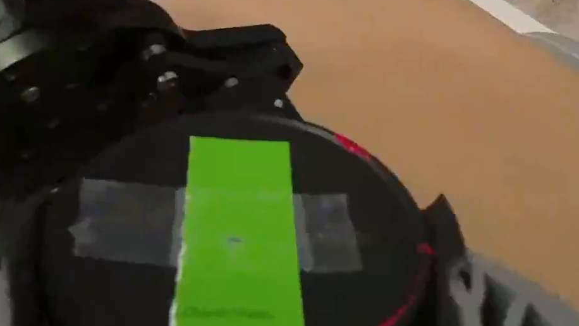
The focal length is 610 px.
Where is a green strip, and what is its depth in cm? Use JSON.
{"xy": [236, 299], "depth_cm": 9.5}
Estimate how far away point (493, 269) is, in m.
0.100
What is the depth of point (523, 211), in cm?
23.0
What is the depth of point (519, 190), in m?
0.239
